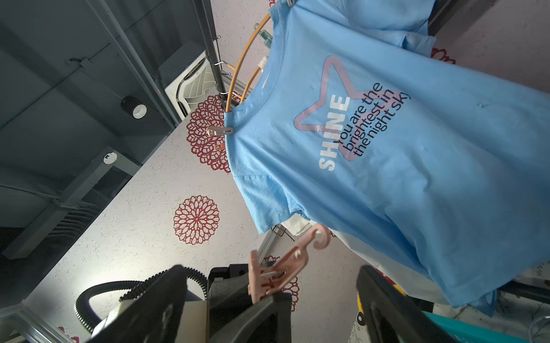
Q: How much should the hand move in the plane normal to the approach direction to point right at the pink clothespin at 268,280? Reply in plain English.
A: In the gripper's own frame, pointing the fingers straight at the pink clothespin at 268,280 calls for a shift of 0.4 centimeters left and 3.3 centimeters down.
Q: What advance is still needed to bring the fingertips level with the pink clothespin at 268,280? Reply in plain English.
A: Along where the gripper points, the separation between its tips and the pink clothespin at 268,280 is 2.1 centimeters.
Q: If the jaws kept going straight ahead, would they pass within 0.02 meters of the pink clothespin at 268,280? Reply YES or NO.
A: NO
